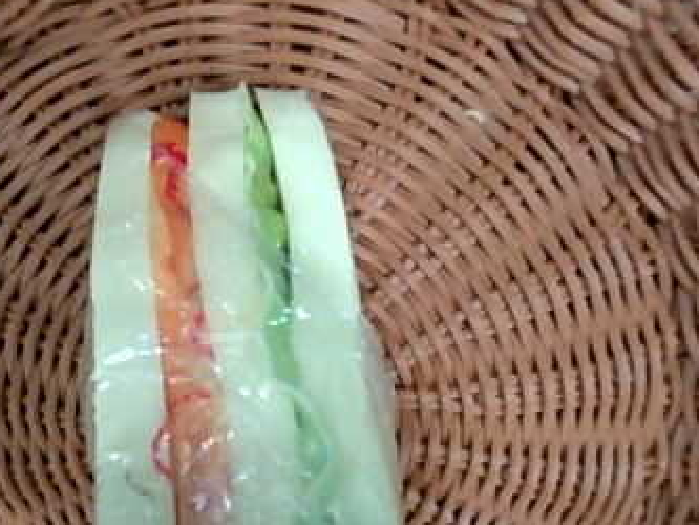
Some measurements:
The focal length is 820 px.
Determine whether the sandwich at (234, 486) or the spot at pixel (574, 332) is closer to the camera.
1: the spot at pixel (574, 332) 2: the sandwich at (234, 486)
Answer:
2
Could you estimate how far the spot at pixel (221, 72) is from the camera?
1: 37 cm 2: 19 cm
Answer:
2
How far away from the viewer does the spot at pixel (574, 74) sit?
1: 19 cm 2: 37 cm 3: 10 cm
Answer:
1
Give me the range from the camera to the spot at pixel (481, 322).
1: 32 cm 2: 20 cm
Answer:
2
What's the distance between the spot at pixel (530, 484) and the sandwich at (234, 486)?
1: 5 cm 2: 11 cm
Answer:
2
